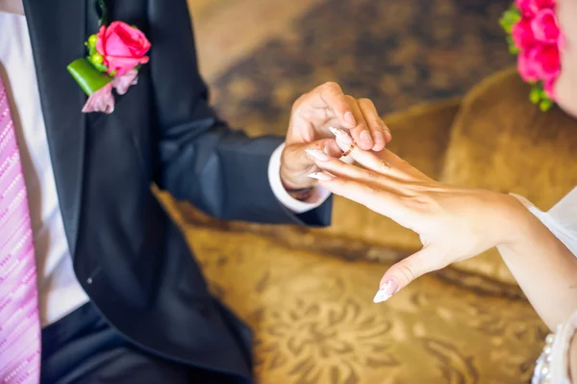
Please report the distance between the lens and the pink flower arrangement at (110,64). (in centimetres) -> It's about 68.2cm away.
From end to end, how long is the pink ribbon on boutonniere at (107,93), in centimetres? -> I make the pink ribbon on boutonniere at (107,93) about 5.6cm.
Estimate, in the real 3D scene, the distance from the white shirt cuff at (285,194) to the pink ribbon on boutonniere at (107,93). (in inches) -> Close to 7.2in.
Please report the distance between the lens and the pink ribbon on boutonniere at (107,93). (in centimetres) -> Roughly 68.7cm from the viewpoint.
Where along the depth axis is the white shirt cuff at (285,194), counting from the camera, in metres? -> 0.757m or so.
